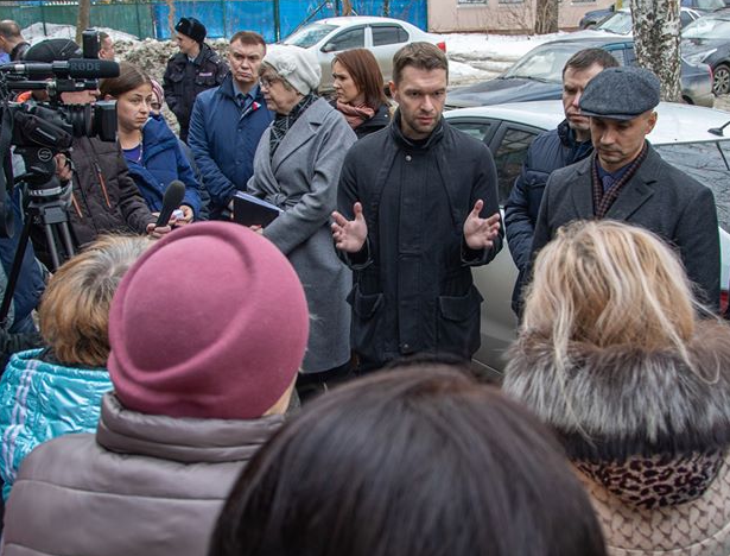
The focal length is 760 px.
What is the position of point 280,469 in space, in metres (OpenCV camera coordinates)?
(-0.08, 0.18, 0.70)

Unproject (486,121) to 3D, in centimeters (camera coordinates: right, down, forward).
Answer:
(72, -93, 456)

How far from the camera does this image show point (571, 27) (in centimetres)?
3183

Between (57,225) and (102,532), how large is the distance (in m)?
1.91

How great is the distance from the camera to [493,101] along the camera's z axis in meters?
8.44

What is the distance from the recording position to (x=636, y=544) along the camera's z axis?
1.52 metres

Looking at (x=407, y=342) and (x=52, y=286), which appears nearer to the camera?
(x=52, y=286)

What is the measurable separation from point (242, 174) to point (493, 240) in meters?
1.97

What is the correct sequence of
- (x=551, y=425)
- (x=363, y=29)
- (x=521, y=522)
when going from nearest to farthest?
(x=521, y=522) → (x=551, y=425) → (x=363, y=29)

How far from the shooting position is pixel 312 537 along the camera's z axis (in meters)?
0.65

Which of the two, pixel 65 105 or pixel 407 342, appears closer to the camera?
pixel 65 105

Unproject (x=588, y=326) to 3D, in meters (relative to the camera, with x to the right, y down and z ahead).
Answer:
(0.45, 0.10, 1.58)

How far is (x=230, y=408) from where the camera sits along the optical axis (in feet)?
3.71

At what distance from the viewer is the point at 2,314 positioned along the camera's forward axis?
8.24 feet

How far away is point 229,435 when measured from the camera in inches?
43.1

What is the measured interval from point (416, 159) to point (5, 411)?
76.6 inches

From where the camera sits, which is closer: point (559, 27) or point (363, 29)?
point (363, 29)

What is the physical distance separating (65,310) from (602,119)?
6.31ft

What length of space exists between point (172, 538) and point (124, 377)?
0.81 feet

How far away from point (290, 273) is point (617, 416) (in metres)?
0.68

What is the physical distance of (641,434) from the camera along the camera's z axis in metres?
1.43

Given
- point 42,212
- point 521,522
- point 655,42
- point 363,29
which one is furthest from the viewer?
point 363,29

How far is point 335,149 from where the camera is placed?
136 inches
